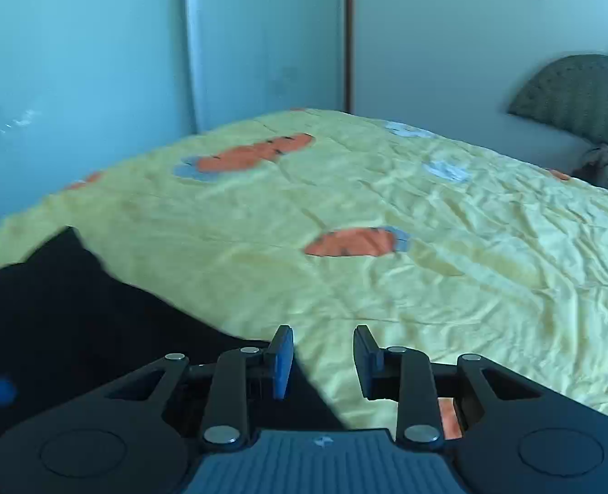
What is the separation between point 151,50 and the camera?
784 millimetres

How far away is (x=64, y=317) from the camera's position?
21.6 cm

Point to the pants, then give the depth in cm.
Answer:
(76, 314), 21.8 cm

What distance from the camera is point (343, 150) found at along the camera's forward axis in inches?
20.16

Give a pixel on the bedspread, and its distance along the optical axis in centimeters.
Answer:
[418,223], 33.6 centimeters

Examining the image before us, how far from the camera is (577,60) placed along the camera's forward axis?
0.755 meters

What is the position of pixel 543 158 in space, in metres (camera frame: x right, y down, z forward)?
(0.897, -0.342, 1.024)

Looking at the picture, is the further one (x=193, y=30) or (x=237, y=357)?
(x=193, y=30)

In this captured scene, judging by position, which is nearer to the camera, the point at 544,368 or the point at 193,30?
the point at 544,368

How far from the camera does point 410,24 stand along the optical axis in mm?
1136

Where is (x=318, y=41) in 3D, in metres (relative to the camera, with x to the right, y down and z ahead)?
(0.049, -0.842, 1.216)

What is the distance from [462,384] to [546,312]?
20.6 cm

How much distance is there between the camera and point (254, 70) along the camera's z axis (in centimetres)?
105.1

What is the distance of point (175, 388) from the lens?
7.2 centimetres

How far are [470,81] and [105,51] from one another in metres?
1.248

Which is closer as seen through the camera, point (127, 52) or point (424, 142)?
point (424, 142)

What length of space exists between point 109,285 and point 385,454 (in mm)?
250

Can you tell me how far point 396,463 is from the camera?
0.155ft

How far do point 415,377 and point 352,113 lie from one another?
1.605 meters
